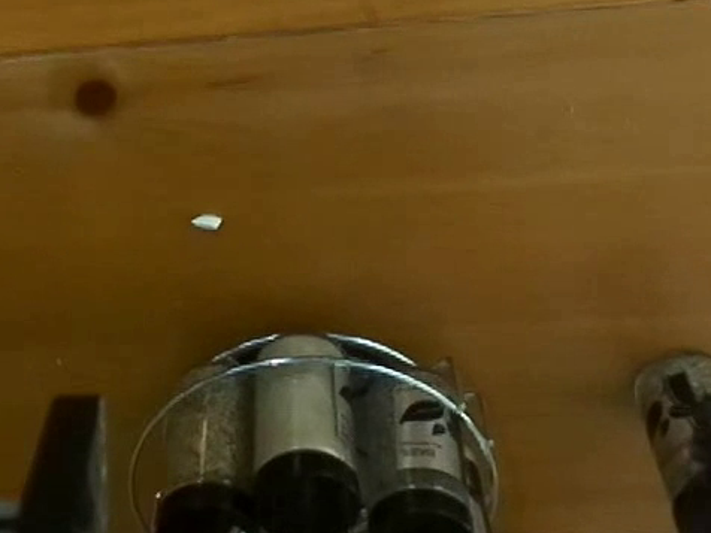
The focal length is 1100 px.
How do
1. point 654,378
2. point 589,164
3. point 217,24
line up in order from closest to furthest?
1. point 217,24
2. point 589,164
3. point 654,378

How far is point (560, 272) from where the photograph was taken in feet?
1.656

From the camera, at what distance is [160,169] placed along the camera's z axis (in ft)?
1.530

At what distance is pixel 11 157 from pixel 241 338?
0.455ft

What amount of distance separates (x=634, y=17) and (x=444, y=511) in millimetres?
205

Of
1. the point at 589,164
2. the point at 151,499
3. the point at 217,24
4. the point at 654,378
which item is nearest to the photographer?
the point at 217,24

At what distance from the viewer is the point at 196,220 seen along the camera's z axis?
48.1 cm

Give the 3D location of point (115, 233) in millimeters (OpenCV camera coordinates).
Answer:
(-108, -15, 484)

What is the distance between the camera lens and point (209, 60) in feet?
1.440

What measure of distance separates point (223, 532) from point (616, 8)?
0.822 ft

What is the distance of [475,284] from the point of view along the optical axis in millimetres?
507

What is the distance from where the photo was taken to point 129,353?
0.524 m

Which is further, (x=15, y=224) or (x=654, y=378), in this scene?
(x=654, y=378)

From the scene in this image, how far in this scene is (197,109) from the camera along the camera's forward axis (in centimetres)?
45.1

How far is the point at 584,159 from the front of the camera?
0.472 metres

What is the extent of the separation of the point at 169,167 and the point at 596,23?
0.180m

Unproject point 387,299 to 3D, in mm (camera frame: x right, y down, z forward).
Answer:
(13, 15, 511)

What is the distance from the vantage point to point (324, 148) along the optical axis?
0.463 meters

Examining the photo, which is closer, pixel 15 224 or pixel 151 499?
pixel 15 224

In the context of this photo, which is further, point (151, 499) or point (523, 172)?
point (151, 499)

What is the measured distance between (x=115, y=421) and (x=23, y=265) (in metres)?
0.105

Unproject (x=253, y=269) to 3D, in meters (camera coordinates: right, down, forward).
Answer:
(-0.047, 0.001, 0.498)

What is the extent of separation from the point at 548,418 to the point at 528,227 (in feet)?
0.376
